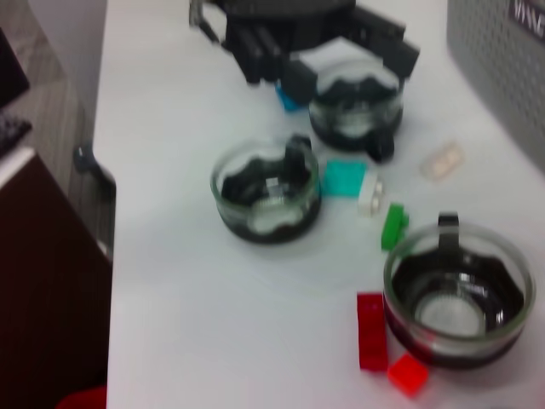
As seen in the frame, should the red block @ (371, 330) be carried up or down to reach the green block @ (396, 223)?
up

Would a 1 in gap between the fingers be too small for the red block @ (371, 330)?
no

Which way should someone move the green block @ (396, 223) so it appears centred left-to-right in the photo, with the camera unchanged?
left

